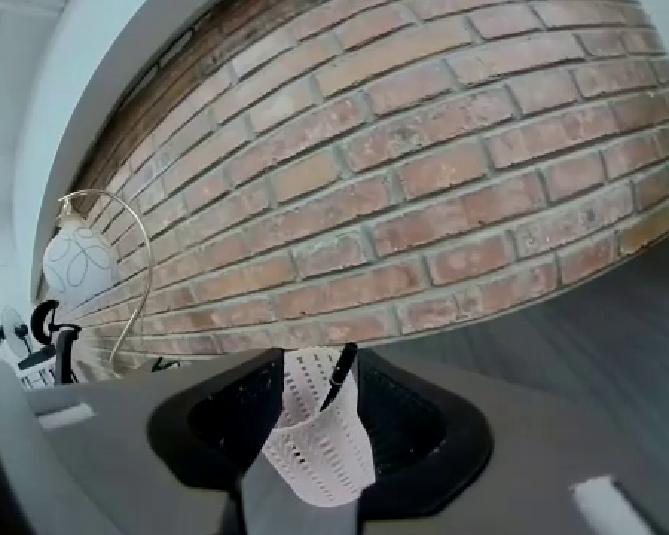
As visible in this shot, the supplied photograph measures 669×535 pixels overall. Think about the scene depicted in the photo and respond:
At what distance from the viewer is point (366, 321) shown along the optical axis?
0.334m

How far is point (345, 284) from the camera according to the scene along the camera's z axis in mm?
326

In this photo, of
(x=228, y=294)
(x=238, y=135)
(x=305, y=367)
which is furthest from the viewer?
(x=228, y=294)

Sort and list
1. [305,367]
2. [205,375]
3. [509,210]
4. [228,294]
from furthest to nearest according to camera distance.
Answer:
[228,294] → [509,210] → [305,367] → [205,375]

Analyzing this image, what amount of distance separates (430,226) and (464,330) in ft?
0.478

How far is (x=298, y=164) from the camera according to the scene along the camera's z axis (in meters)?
0.297

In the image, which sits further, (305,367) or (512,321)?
(512,321)

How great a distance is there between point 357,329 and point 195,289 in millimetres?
336

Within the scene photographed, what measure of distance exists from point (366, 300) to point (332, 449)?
216 mm

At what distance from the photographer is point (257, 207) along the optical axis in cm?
33.2

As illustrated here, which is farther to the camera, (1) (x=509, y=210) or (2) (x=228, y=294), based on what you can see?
(2) (x=228, y=294)

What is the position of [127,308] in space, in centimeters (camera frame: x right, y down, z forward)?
(-64.6, 14.7, 54.4)

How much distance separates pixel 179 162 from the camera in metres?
0.353

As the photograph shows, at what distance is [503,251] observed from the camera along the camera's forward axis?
257 mm

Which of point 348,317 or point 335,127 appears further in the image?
point 348,317

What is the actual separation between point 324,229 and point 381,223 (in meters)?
0.080

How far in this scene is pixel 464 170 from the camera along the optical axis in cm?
24.4

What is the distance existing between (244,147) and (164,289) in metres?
0.389

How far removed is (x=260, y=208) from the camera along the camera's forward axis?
0.331 metres

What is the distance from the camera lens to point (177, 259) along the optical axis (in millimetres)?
415

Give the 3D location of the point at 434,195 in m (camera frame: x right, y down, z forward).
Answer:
(0.128, -0.089, 0.263)

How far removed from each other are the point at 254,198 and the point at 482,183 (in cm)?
32.6

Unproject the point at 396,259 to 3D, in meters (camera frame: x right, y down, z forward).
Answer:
(0.083, -0.010, 0.298)
